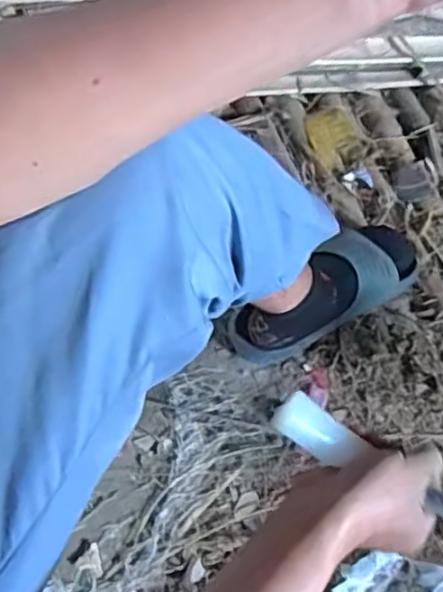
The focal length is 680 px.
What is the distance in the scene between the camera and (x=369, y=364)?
0.893 m

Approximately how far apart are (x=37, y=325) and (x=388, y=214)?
2.375ft

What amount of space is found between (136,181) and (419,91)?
88.2 cm

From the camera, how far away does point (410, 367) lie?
2.926 feet

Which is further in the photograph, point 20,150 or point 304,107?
point 304,107

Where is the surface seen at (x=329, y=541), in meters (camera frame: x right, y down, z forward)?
(0.067, 0.153, 0.410)

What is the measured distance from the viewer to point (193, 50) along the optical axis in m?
0.316

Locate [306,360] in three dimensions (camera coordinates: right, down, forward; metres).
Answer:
(0.114, 0.087, 0.894)

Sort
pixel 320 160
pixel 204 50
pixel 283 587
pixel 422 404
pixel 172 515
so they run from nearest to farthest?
pixel 204 50, pixel 283 587, pixel 172 515, pixel 422 404, pixel 320 160

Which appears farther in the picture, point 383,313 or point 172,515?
point 383,313

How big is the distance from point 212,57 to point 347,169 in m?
0.752

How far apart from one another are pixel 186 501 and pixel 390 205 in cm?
52.3

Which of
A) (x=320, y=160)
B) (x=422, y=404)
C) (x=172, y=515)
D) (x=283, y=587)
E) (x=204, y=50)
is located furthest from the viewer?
(x=320, y=160)

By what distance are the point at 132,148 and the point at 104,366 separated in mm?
125

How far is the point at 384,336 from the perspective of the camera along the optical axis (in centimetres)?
91.2

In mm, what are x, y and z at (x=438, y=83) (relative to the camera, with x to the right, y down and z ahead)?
(355, -345, 1116)

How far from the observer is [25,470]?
0.397 m

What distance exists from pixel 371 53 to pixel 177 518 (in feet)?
2.534

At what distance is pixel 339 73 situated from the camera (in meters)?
1.093

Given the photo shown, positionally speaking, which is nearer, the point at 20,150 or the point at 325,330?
the point at 20,150

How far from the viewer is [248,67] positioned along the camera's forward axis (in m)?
0.323

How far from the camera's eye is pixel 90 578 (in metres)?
0.733

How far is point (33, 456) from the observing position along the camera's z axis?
0.397m
